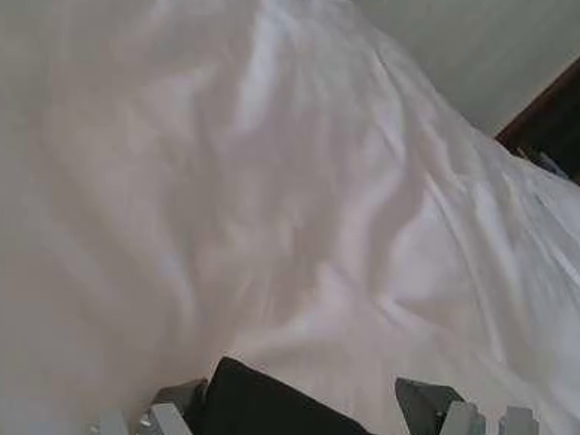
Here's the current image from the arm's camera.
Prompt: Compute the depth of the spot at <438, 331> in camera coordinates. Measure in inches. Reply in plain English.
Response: The distance from the camera to the spot at <438, 331> is 13 in.

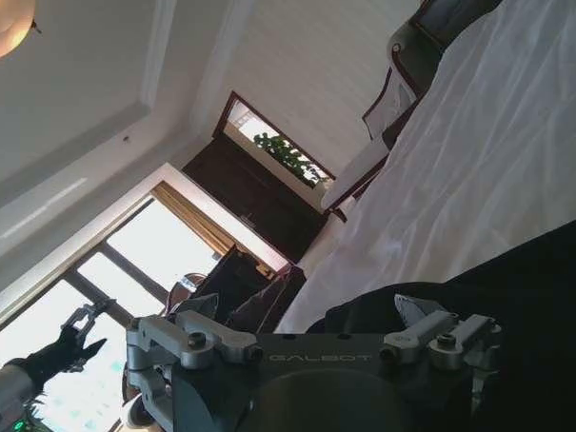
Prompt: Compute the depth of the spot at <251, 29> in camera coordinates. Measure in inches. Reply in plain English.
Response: The distance from the camera to the spot at <251, 29> is 156 in.

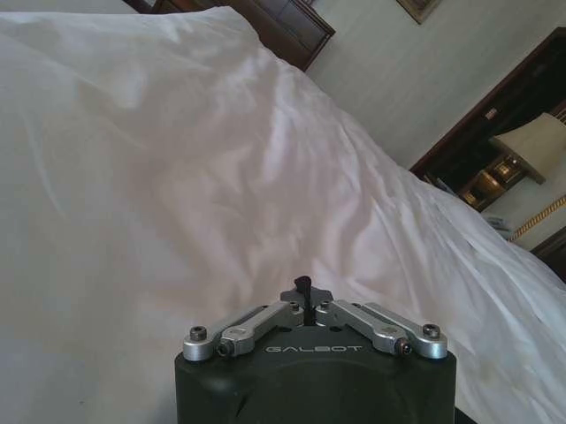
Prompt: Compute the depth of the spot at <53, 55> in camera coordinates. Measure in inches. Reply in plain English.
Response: The distance from the camera to the spot at <53, 55> is 9 in.

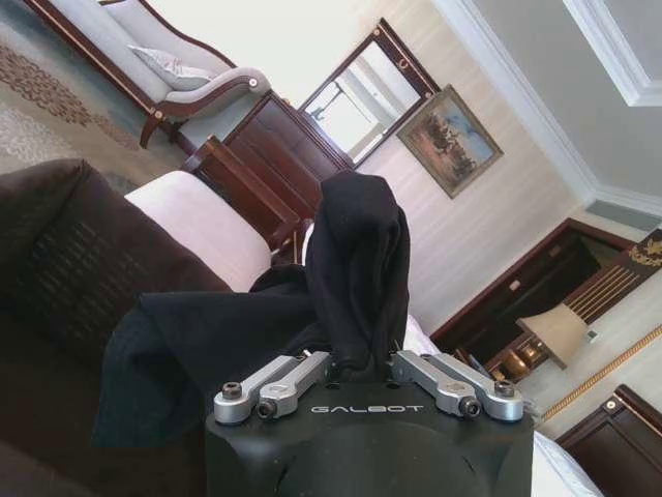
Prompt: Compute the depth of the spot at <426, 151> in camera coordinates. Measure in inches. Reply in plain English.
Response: The distance from the camera to the spot at <426, 151> is 141 in.

